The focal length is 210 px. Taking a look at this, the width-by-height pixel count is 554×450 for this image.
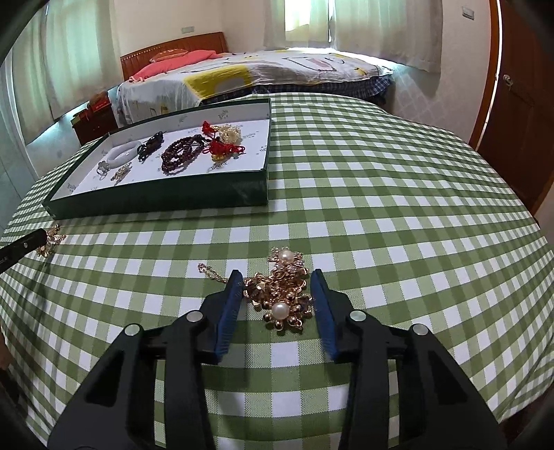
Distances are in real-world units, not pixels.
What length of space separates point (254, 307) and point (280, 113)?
0.31m

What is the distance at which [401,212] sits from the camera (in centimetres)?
16.6

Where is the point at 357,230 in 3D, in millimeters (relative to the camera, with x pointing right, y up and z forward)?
(61, -5, 155)

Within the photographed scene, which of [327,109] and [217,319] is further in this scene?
[327,109]

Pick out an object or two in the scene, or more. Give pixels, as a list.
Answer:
- gold flower-and-pearl necklace (280, 292)
- wooden door (516, 104)

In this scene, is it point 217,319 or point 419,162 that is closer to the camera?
point 217,319

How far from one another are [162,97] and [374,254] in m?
0.81

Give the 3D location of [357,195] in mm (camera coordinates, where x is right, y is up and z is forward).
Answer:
(73, 26, 183)

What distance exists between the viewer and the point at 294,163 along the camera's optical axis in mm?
220

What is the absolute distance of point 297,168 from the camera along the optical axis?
0.21 metres

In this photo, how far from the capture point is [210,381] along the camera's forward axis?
0.287 feet

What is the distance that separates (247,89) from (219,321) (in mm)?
694

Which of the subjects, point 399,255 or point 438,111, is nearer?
point 399,255

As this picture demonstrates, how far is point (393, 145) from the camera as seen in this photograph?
25.6cm

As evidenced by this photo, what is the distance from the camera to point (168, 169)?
22.0 centimetres

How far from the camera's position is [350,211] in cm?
16.9

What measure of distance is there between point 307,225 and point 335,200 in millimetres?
39

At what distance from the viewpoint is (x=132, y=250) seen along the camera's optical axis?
0.488 ft
